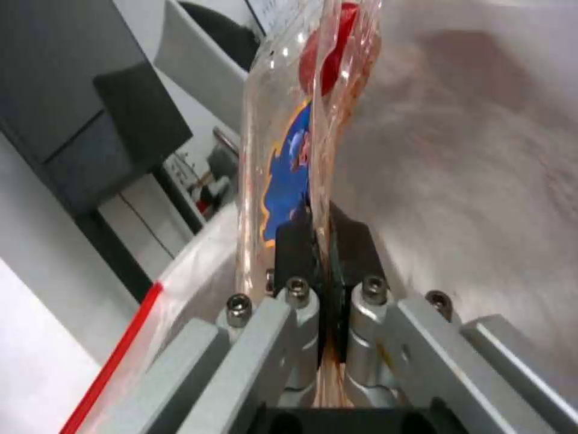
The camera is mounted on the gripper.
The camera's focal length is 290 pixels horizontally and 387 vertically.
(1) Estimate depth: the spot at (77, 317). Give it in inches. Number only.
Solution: 27.8
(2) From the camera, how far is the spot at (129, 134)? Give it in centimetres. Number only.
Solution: 94.7
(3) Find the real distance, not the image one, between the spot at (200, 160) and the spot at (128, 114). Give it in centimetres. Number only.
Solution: 172.9
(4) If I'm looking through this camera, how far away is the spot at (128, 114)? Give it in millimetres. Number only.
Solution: 999
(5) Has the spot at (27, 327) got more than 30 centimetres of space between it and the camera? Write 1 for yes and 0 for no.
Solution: 1
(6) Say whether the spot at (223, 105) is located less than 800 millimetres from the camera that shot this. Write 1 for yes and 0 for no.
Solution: 0
